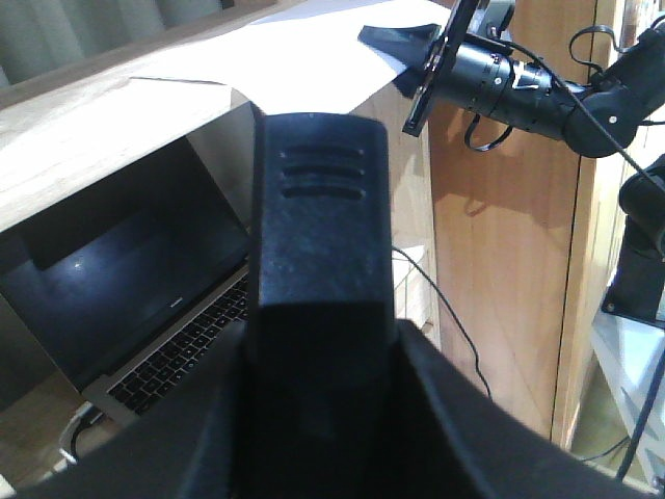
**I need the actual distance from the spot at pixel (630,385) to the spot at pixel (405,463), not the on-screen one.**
Approx. 0.630 m.

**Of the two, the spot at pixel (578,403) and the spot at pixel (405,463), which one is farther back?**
The spot at pixel (578,403).

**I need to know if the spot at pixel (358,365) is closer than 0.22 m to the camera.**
Yes.

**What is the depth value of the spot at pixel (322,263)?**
Approx. 0.094 m.

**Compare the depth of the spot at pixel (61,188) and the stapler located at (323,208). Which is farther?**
The spot at pixel (61,188).

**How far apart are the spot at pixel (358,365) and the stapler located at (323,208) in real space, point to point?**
Approx. 0.030 m.

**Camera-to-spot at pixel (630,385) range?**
Approx. 0.595 m.

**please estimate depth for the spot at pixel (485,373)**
Approx. 1.010 m.

